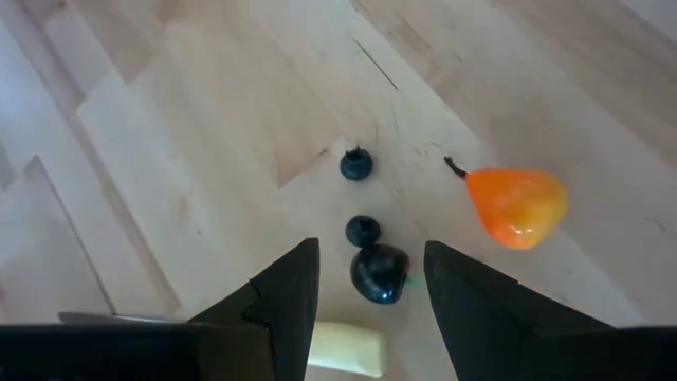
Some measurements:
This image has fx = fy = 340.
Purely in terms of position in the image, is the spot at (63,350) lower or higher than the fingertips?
Lower
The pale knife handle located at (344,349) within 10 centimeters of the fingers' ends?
Yep
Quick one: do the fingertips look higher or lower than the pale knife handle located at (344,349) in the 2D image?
Higher
